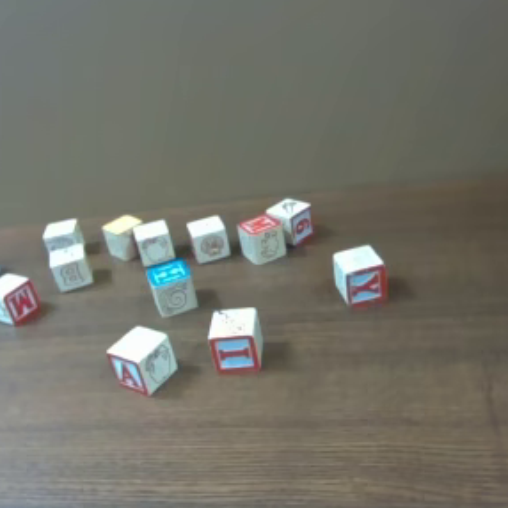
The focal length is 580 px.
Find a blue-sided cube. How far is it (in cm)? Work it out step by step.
Position in the image: (169, 274)
Edges: (164, 262), (181, 311)
Size in the image = √((181 - 164)² + (311 - 262)²) = 52 px
Physical size ≈ 4.0 cm
Depth = focal length × physical size / size in the image = 580 × 4.0 / 52 = 44.6 cm
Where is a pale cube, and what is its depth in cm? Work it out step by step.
Position in the image: (141, 354)
Edges: (119, 382), (166, 336)
Size in the image = √((166 - 119)² + (382 - 336)²) = 66 px
Physical size ≈ 4.5 cm
Depth = focal length × physical size / size in the image = 580 × 4.5 / 66 = 39.5 cm
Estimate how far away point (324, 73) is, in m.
0.543
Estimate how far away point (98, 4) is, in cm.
53.4
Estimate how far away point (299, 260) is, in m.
0.487
